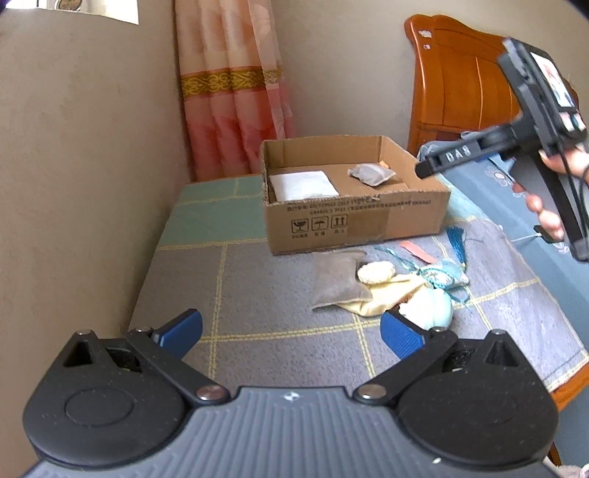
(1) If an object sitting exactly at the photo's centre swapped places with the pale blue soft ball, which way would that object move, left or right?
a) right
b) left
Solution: a)
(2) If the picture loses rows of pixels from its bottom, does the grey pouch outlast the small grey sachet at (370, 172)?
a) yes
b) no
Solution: b)
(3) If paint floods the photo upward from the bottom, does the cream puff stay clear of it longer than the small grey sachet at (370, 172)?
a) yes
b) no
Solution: b)
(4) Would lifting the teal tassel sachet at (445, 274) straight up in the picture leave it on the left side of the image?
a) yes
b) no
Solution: b)
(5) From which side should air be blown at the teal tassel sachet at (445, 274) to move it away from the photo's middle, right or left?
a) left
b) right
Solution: a)
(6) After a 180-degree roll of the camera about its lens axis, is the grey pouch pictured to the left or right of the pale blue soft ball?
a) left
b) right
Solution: b)
